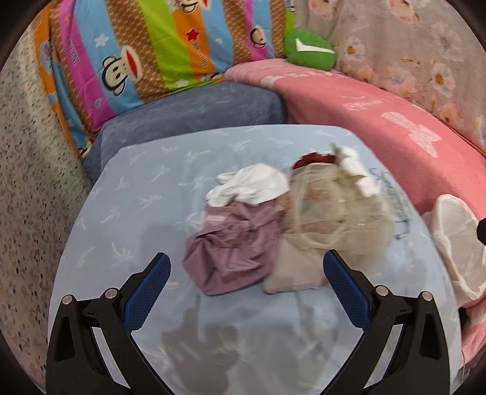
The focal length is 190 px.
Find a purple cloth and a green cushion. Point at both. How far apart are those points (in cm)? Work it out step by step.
Purple cloth: at (233, 252), depth ≈ 18.2 cm
Green cushion: at (302, 44), depth ≈ 83.6 cm
Difference across the image ≈ 108.4 cm
Depth difference = 83.6 − 18.2 = 65.4 cm
Distance = √(difference across the image² + depth difference²) = √(108.4² + 65.4²) = 126.6 cm
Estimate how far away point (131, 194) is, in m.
0.301
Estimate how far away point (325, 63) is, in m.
0.885
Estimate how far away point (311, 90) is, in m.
0.549
